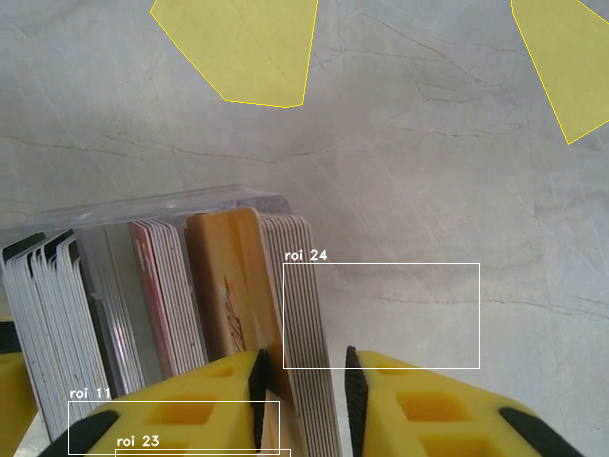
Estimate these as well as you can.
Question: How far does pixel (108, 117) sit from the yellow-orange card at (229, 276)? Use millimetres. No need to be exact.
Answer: roughly 105 millimetres

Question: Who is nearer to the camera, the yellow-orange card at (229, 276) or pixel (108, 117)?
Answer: the yellow-orange card at (229, 276)

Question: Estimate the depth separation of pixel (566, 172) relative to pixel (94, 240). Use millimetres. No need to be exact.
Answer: roughly 50 millimetres

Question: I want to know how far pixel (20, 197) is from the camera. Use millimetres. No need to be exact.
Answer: roughly 164 millimetres

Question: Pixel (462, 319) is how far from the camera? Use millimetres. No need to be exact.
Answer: roughly 173 millimetres

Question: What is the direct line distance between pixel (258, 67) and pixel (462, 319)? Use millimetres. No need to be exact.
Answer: roughly 145 millimetres

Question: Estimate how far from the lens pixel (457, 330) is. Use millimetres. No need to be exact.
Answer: roughly 174 millimetres

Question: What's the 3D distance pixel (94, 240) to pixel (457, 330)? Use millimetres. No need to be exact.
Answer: roughly 156 millimetres

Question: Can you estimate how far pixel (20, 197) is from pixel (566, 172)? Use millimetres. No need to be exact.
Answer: roughly 240 millimetres

